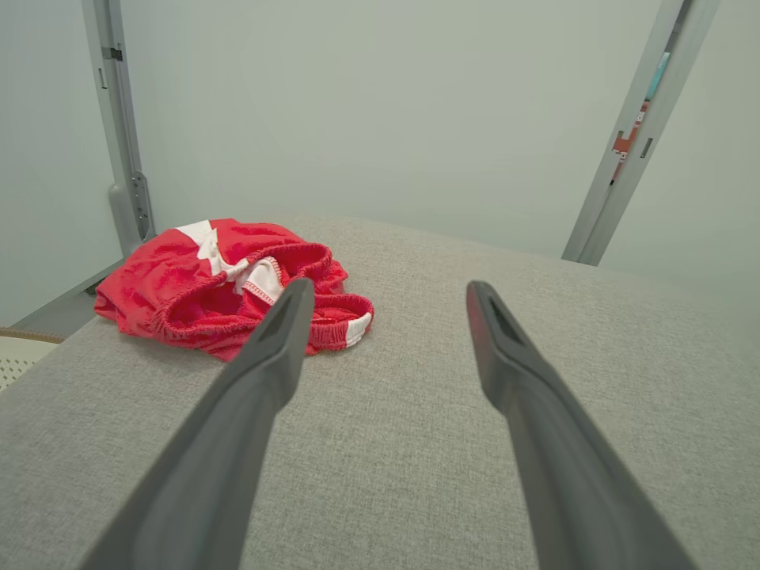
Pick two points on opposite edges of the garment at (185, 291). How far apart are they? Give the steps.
Physical span ≈ 19.6 cm
Edge pixels: (96, 298), (344, 281)
Apparent span = √((344 − 96)² + (298 − 281)²) = 249 px
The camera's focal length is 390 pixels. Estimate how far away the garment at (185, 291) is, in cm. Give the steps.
Distance = focal length × physical span ÷ apparent span = 390 × 19.6 ÷ 249 = 30.7 cm
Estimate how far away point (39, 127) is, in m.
0.604
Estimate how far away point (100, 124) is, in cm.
71.7
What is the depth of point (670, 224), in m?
0.709
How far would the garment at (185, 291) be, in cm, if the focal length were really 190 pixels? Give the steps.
Distance = focal length × physical span ÷ apparent span = 190 × 19.6 ÷ 249 = 15.0 cm
